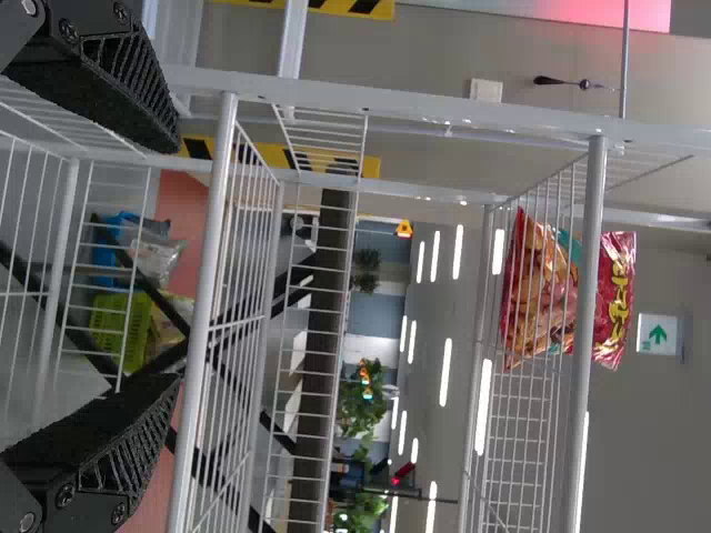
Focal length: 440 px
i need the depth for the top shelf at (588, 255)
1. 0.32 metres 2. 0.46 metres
1.

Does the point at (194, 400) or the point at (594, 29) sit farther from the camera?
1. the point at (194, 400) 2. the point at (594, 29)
2.

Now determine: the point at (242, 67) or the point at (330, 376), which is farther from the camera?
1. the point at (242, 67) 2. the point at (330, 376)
1.

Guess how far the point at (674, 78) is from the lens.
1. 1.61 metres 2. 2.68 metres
1.

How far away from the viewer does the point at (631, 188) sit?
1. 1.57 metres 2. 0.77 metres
1.

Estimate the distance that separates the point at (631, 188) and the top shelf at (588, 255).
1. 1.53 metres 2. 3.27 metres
1.

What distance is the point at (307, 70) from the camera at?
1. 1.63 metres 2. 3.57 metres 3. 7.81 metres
1.

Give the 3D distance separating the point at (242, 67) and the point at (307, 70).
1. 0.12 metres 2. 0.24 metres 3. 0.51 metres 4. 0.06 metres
2.

